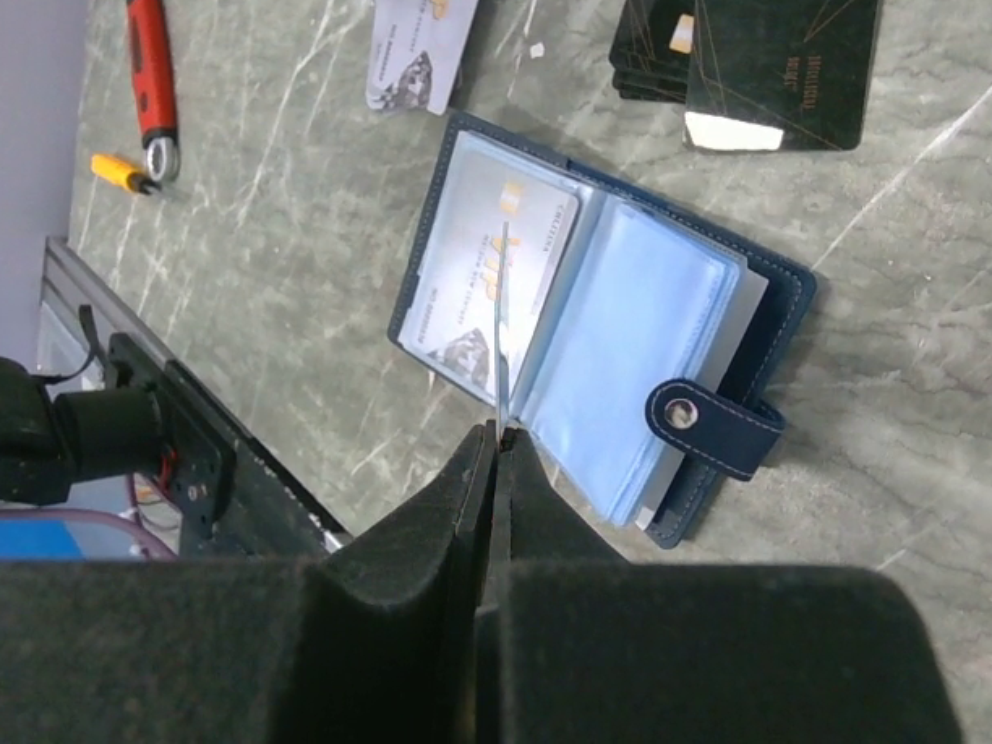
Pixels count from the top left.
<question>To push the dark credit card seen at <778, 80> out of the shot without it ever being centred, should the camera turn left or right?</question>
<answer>Left.</answer>
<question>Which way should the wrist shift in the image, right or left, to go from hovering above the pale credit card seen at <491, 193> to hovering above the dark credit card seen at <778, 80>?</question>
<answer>Right.</answer>
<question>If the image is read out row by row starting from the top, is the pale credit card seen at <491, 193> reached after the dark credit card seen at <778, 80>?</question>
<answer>Yes.</answer>
